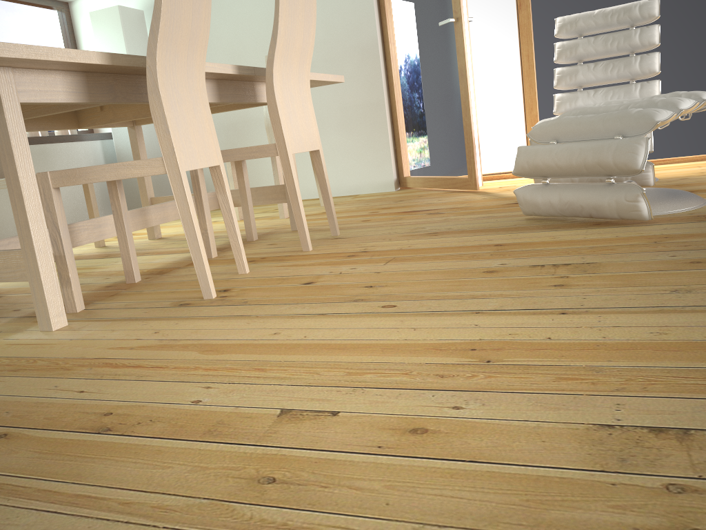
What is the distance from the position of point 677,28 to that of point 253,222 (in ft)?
9.41

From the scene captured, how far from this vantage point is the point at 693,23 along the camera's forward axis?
3.70m

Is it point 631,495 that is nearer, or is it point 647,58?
point 631,495

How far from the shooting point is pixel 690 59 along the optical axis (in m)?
3.75

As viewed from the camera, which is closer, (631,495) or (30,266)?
(631,495)

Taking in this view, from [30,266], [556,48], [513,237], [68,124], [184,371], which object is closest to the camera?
[184,371]

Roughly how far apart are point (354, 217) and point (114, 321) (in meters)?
1.75

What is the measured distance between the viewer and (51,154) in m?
4.27

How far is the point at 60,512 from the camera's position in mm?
792

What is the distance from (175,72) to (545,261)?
4.07 feet

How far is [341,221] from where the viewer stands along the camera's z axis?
3.19m

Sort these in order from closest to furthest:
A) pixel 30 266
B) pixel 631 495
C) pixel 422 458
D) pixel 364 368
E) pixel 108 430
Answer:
pixel 631 495 → pixel 422 458 → pixel 108 430 → pixel 364 368 → pixel 30 266

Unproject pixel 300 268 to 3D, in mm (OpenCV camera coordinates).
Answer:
(-183, 77, 2126)

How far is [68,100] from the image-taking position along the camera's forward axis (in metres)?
1.80

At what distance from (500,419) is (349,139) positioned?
12.2 ft

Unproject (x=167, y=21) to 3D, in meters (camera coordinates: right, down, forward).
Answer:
(-0.53, -0.64, 1.74)

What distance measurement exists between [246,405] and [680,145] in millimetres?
3719

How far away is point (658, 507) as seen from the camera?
654mm

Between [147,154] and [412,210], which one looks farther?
[147,154]

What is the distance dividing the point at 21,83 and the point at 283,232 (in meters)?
1.54

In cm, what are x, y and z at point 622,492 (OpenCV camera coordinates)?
(30, 28, 69)

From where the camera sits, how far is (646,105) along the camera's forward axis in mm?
2281

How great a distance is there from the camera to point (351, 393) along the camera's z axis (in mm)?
1041
